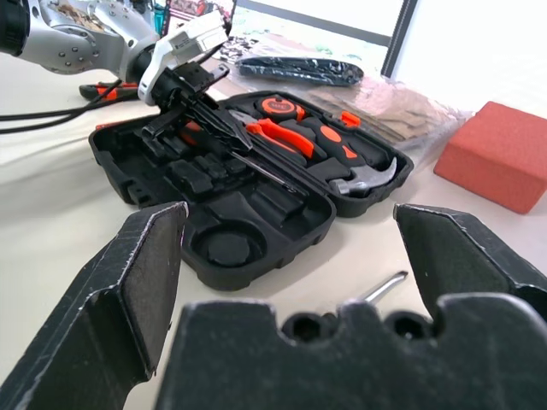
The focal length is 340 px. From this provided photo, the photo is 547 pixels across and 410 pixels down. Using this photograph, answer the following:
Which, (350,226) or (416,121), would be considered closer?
(350,226)

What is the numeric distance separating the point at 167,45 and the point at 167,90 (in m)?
0.044

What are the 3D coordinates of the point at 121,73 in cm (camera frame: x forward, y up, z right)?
(33.6, 13.3, -14.8)

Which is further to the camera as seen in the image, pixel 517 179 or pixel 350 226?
pixel 517 179

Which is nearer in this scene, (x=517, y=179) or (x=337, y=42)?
(x=517, y=179)

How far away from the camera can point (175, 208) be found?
0.093 m

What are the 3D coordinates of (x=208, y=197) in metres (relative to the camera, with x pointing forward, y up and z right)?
(0.313, 0.007, -0.056)

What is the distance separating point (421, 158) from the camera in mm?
456

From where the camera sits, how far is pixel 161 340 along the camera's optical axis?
74mm

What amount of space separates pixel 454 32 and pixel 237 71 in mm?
561

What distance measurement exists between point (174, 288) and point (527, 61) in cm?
91.5

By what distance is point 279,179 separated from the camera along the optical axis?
1.091 feet

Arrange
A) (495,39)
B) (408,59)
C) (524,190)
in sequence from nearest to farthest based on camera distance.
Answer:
1. (524,190)
2. (495,39)
3. (408,59)

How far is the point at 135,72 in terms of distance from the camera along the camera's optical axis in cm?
33.3

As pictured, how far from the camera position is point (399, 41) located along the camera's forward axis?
886 millimetres

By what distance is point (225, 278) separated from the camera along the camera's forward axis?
0.758 feet

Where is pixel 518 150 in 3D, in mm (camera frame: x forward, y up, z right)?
(405, 66, 301)

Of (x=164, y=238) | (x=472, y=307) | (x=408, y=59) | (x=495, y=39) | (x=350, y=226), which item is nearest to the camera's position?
(x=472, y=307)

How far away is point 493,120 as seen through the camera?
0.474m

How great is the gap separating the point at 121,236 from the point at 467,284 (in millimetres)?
72

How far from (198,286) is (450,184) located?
0.343m

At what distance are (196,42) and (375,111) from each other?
1.005 ft

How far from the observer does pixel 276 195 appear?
321 millimetres
